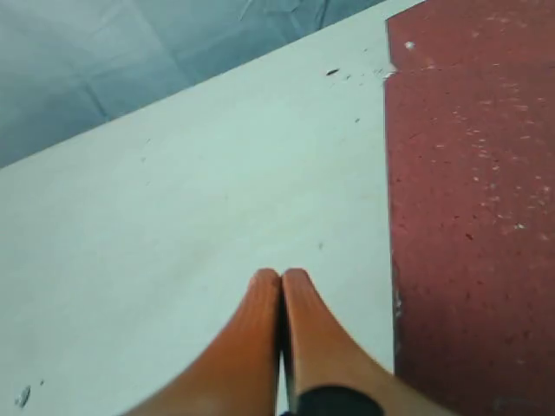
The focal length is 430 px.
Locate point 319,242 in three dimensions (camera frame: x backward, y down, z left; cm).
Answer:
(-32.3, 4.1, -3.3)

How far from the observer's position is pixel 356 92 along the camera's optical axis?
1.294 feet

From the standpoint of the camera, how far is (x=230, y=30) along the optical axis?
1.570ft

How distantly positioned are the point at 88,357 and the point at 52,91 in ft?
0.996

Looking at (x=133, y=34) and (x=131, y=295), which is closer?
(x=131, y=295)

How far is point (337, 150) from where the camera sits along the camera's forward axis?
36.4 cm

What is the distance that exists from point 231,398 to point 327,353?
0.068ft

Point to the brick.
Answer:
[473,217]

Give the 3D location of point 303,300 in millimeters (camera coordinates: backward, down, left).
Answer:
(-96, 25, -6)

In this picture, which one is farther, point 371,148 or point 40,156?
point 40,156

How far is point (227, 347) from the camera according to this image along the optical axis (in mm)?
78

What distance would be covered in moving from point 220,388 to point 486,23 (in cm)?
34.9

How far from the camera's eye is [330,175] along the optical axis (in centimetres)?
35.3

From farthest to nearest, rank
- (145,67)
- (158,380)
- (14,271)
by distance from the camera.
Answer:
(145,67)
(14,271)
(158,380)

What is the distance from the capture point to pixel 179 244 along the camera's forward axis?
35.5 centimetres

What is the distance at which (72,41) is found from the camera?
0.442m

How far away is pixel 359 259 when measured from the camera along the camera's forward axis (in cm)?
30.7

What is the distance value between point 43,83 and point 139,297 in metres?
0.281
